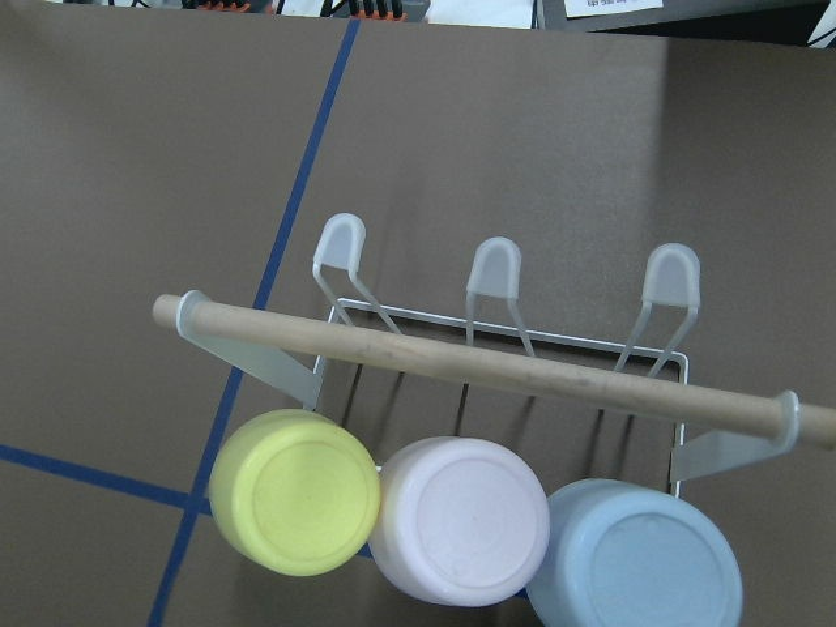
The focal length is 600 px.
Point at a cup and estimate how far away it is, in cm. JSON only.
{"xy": [294, 483], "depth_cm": 22.6}
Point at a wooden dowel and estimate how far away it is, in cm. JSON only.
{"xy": [709, 408], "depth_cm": 19.7}
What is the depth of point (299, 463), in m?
0.228
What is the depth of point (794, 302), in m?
0.376
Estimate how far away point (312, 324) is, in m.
0.230
